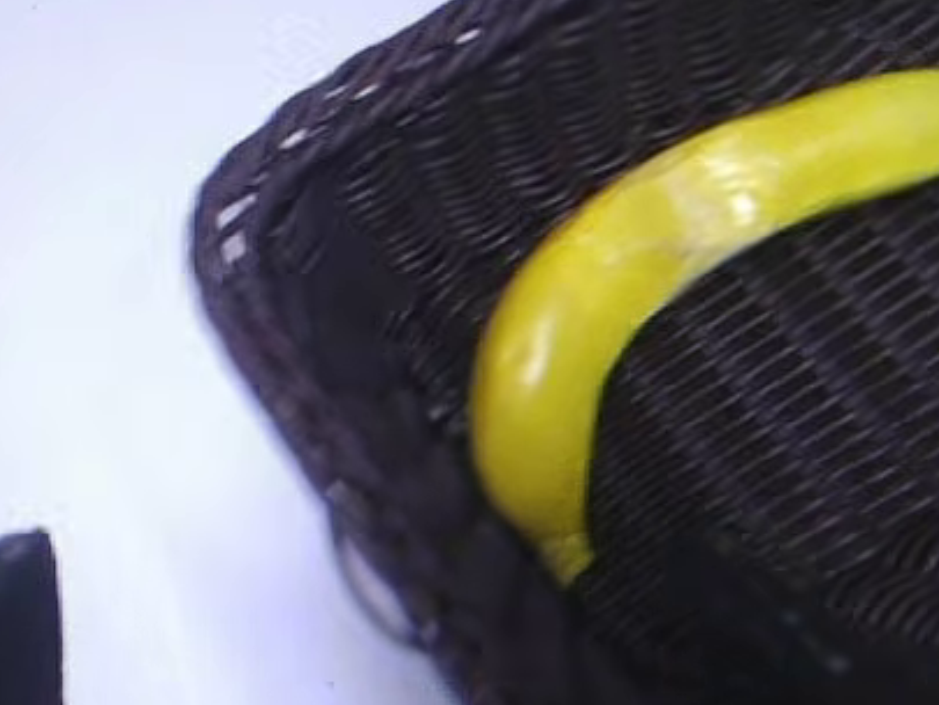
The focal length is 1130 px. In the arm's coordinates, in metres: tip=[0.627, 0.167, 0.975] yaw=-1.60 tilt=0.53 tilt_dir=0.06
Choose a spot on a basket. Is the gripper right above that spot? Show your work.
Basket: pixel (852, 404)
Spot straight below the gripper: (380, 572)
Error right in the picture ≈ 0.125 m
Error up in the picture ≈ 0.042 m
Picture right, in the arm's axes = (cos(yaw), sin(yaw)) = (cos(-1.60), sin(-1.60)) = (-0.029, -1.000)
Picture up, in the arm's axes = (-sin(yaw), cos(yaw)) = (1.000, -0.029)
Move = error right × picture right + error up × picture up = 0.125 × (-0.029, -1.000) + 0.042 × (1.000, -0.029) = (0.038, -0.126) m
Goal = tip + move = (0.627, 0.167) + (0.038, -0.126) = (0.665, 0.041) m
Length of the move = √(0.038² + (-0.126)²) = 0.132 m
Lined up (within 0.02 m)? 0.132 ≥ 0.02, so no
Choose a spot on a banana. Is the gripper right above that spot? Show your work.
Banana: pixel (821, 151)
Spot straight below the gripper: (380, 572)
Error right in the picture ≈ 0.112 m
Error up in the picture ≈ 0.103 m
Picture right, in the arm's axes = (cos(yaw), sin(yaw)) = (cos(-1.60), sin(-1.60)) = (-0.029, -1.000)
Picture up, in the arm's axes = (-sin(yaw), cos(yaw)) = (1.000, -0.029)
Move = error right × picture right + error up × picture up = 0.112 × (-0.029, -1.000) + 0.103 × (1.000, -0.029) = (0.100, -0.115) m
Goal = tip + move = (0.627, 0.167) + (0.100, -0.115) = (0.727, 0.052) m
Length of the move = √(0.100² + (-0.115)²) = 0.152 m
Lined up (within 0.02 m)? 0.152 ≥ 0.02, so no
